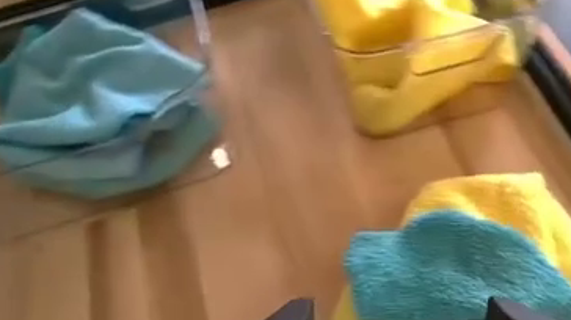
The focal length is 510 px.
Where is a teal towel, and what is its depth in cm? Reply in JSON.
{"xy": [104, 127], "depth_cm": 37.7}
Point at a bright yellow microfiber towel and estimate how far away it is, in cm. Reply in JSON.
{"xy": [509, 198], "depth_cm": 37.4}
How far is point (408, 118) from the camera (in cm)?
42.1
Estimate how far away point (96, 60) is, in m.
0.406
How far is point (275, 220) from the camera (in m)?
0.410
